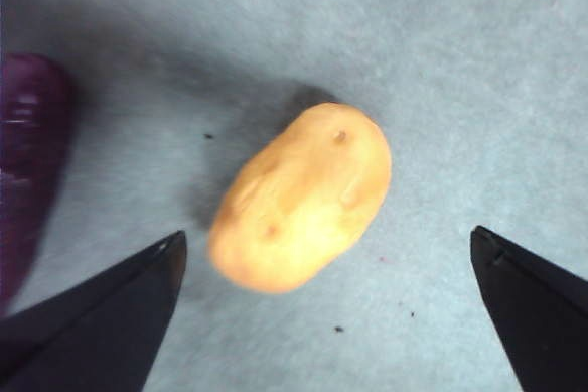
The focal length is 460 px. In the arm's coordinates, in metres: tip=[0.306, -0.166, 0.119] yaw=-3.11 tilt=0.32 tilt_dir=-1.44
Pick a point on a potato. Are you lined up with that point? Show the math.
Potato: pixel (302, 194)
Where the gripper would land: (334, 210)
Offset right in the image ≈ -0.013 m
Offset up in the image ≈ 0.006 m
Image right, in the arm's axes = (cos(yaw), sin(yaw)) = (cos(-3.11), sin(-3.11)) = (-1.000, -0.032)
Image up, in the arm's axes = (-sin(yaw), cos(yaw)) = (0.032, -1.000)
Move = offset right × image right + offset up × image up = -0.013 × (-1.000, -0.032) + 0.006 × (0.032, -1.000) = (0.013, -0.006) m
New position = tip + move = (0.306, -0.166) + (0.013, -0.006) = (0.319, -0.172) m
Length of the move = √(0.013² + (-0.006)²) = 0.014 m
Lined up (within 0.02 m)? 0.014 < 0.02, so yes
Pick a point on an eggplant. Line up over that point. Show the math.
Eggplant: pixel (25, 150)
Where the gripper would land: (334, 210)
Offset right in the image ≈ -0.137 m
Offset up in the image ≈ 0.024 m
Image right, in the arm's axes = (cos(yaw), sin(yaw)) = (cos(-3.11), sin(-3.11)) = (-1.000, -0.032)
Image up, in the arm's axes = (-sin(yaw), cos(yaw)) = (0.032, -1.000)
Move = offset right × image right + offset up × image up = -0.137 × (-1.000, -0.032) + 0.024 × (0.032, -1.000) = (0.138, -0.020) m
New position = tip + move = (0.306, -0.166) + (0.138, -0.020) = (0.444, -0.186) m
Length of the move = √(0.138² + (-0.020)²) = 0.139 m
Lined up already (within 0.02 m)? 0.139 ≥ 0.02, so no
